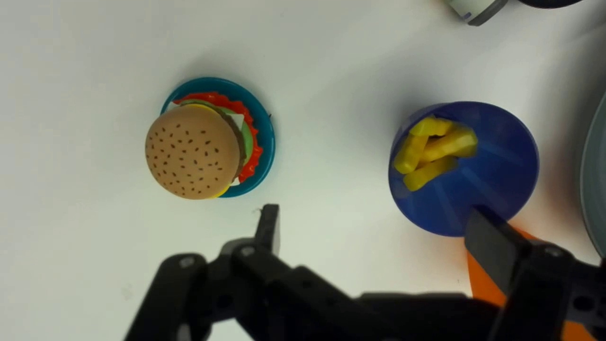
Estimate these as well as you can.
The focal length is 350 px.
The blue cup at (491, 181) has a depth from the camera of 219 mm.
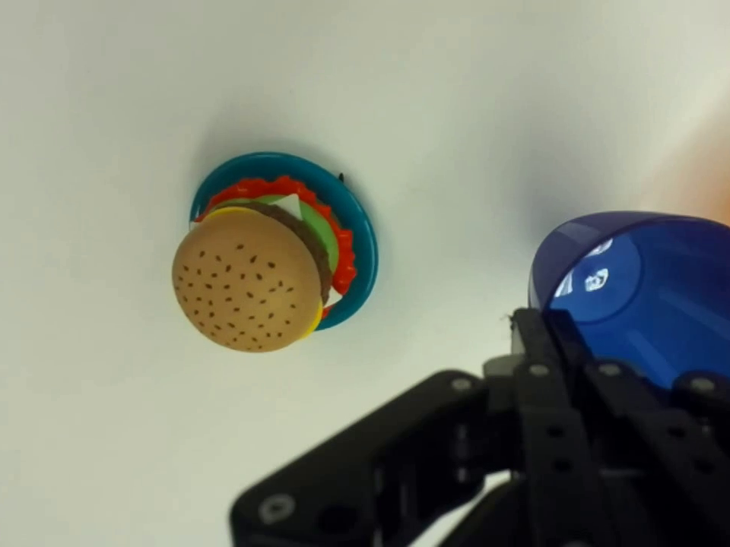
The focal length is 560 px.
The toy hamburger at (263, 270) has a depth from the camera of 228 mm.
